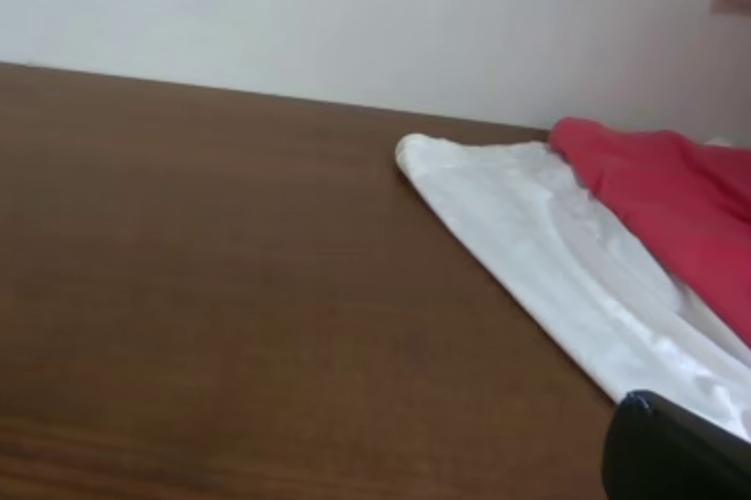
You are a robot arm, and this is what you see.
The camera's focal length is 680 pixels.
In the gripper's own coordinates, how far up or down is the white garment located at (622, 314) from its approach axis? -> 6.5 inches down
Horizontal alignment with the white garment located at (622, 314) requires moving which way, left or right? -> Right
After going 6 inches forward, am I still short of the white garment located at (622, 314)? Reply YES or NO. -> YES
